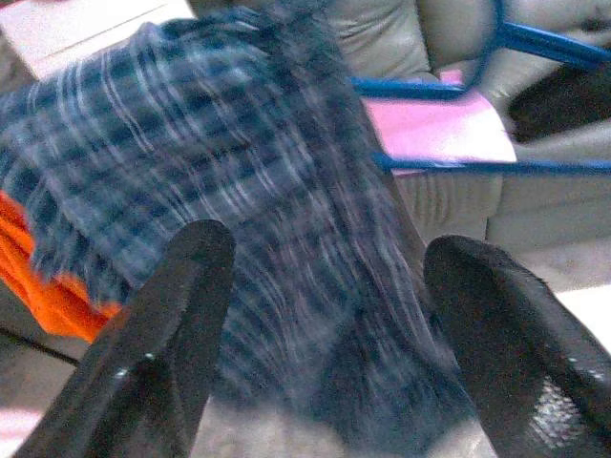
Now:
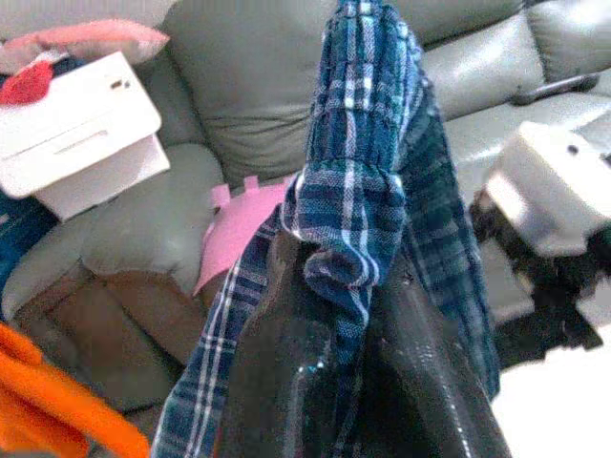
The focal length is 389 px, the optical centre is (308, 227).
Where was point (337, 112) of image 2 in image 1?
moved
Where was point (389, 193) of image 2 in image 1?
moved
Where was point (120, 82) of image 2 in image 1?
out of view
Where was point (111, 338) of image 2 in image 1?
hidden
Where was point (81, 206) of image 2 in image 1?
hidden
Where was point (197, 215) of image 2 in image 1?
hidden
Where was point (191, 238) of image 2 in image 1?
hidden
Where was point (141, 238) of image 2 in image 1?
hidden
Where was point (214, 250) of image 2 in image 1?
hidden
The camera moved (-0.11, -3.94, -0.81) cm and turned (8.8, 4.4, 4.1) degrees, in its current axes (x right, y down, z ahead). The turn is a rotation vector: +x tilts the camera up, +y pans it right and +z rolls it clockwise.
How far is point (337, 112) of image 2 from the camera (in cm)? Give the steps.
Match in image 1: it moved, so can't triangulate
Estimated depth: about 7.2 cm
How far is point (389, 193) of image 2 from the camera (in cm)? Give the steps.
Match in image 1: it moved, so can't triangulate
Estimated depth: about 6.8 cm
